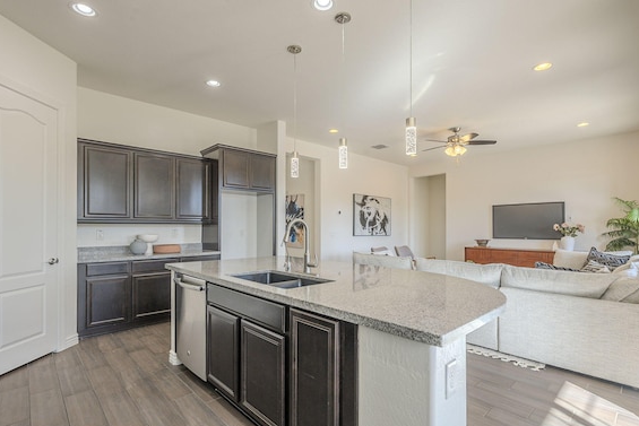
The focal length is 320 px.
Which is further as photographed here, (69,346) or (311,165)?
(311,165)

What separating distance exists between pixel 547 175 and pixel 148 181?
7.30 meters

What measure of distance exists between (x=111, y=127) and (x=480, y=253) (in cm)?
705

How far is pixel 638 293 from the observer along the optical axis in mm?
2482

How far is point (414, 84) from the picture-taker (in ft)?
12.6

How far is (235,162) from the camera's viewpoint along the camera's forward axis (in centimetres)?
468

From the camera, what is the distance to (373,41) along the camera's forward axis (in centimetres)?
300

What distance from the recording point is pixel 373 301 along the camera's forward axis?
148 cm

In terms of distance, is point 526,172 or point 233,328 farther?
point 526,172

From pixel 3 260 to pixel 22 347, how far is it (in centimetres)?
78

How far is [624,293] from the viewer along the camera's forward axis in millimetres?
2521

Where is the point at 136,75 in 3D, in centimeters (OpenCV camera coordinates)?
(-207, -156, 368)

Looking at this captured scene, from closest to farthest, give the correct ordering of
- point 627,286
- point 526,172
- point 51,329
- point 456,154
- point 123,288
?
1. point 627,286
2. point 51,329
3. point 123,288
4. point 456,154
5. point 526,172

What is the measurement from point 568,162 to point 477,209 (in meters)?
1.91

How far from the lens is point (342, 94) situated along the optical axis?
165 inches

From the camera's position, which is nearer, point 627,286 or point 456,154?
point 627,286

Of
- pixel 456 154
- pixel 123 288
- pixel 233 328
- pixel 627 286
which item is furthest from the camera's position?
pixel 456 154

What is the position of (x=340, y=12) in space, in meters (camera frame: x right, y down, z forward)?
(0.17, -1.60, 2.62)

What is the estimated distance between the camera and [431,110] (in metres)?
4.64

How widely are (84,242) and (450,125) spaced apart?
5.57 metres

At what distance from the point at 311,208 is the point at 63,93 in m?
4.51

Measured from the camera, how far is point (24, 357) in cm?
277

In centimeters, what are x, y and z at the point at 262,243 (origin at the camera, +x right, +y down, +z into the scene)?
(-93, 51, 525)
